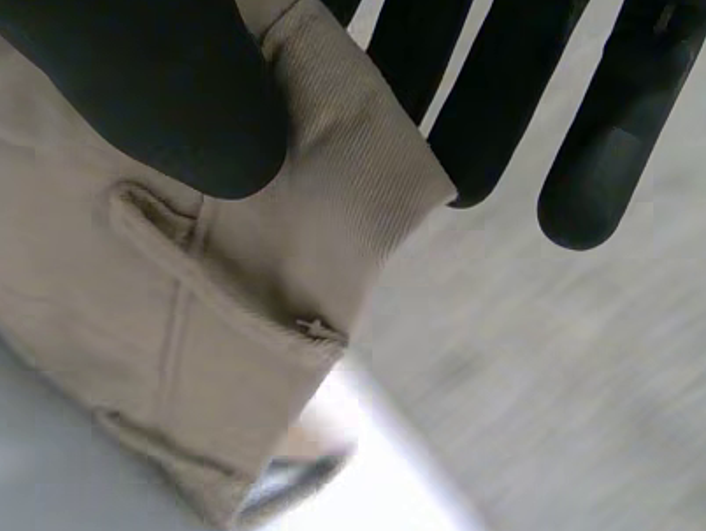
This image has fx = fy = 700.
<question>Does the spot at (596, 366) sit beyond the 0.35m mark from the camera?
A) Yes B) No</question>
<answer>A)</answer>
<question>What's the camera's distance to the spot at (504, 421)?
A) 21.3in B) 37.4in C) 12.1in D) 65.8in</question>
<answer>A)</answer>
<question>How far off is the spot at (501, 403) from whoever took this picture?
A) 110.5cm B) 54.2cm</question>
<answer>B)</answer>
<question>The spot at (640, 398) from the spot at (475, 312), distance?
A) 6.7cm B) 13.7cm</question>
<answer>B)</answer>
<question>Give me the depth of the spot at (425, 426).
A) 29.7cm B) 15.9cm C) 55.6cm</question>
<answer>C)</answer>
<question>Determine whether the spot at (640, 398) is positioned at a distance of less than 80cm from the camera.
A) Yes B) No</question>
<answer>A)</answer>
